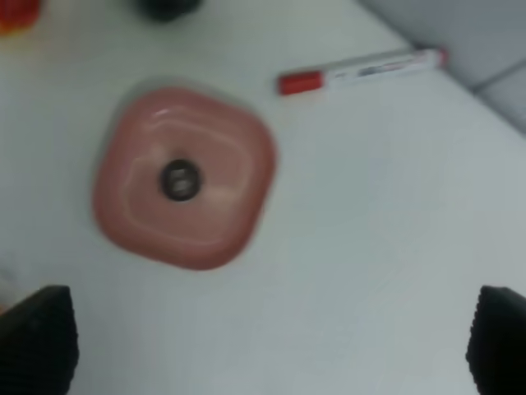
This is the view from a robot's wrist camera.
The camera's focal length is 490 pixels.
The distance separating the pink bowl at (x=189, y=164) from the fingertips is twenty-nine centimetres.
